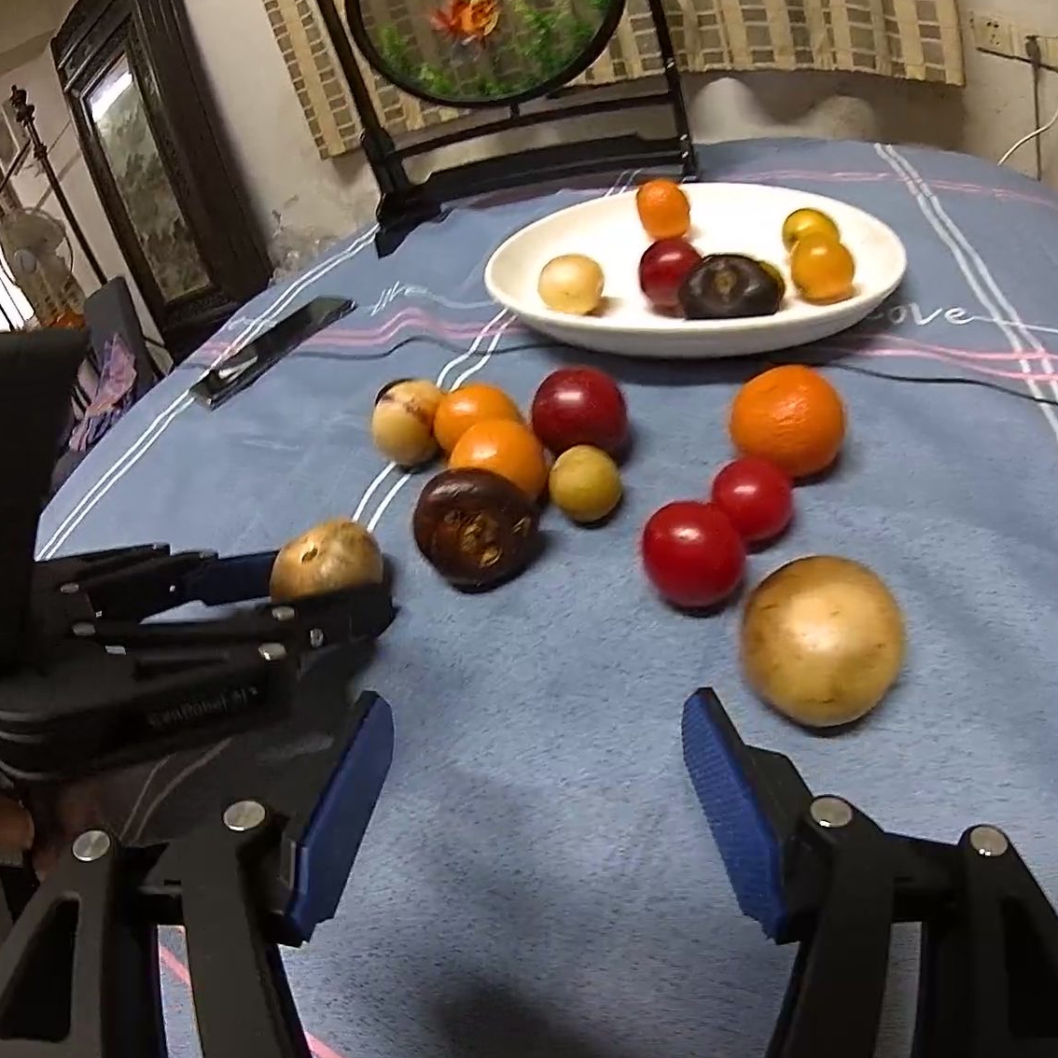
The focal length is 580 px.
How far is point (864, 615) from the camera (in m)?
0.12
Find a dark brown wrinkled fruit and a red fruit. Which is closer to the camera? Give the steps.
Dark brown wrinkled fruit: at (473, 521), depth ≈ 18.7 cm
Red fruit: at (690, 541), depth ≈ 16.1 cm
Compare the depths: 16.1 < 18.7
Closer to the camera: red fruit
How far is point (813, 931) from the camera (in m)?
0.05
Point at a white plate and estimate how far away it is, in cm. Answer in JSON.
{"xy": [737, 217], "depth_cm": 35.5}
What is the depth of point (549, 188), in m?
0.56
